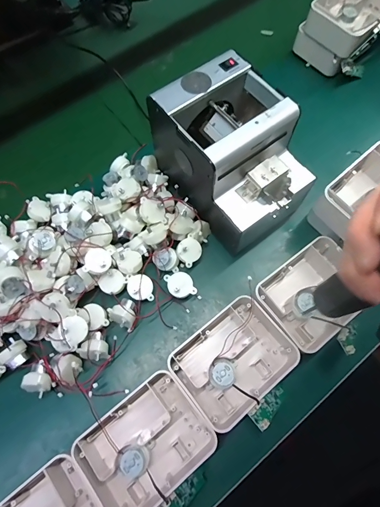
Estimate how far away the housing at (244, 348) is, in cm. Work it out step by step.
Edges: (192, 400), (278, 327)
Physical span: about 13.3 cm
Span in the image = sqrt((278 - 192)^2 + (400 - 327)^2) = 113 px
Focal length: about 310 px
Depth = focal length * physical span / span in the image = 310 * 13.3 / 113 = 36.5 cm
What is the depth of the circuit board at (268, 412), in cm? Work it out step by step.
Edges: (284, 391), (254, 423)
Physical span: about 4.8 cm
Span in the image = sqrt((284 - 254)^2 + (423 - 391)^2) = 44 px
Depth = focal length * physical span / span in the image = 310 * 4.8 / 44 = 33.8 cm
